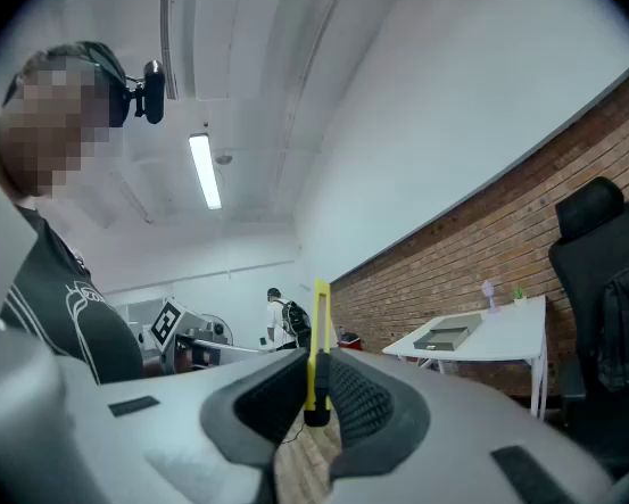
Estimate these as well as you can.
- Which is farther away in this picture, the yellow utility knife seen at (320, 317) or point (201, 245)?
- Point (201, 245) is deeper.
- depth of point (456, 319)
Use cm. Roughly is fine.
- Point (456, 319) sits about 75 cm away.
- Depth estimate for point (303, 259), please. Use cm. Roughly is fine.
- 315 cm from the camera.
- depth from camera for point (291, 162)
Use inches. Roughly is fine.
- It's roughly 88 in from the lens.
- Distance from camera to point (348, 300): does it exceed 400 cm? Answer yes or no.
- no
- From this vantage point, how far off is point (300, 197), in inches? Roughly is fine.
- That's 115 in.
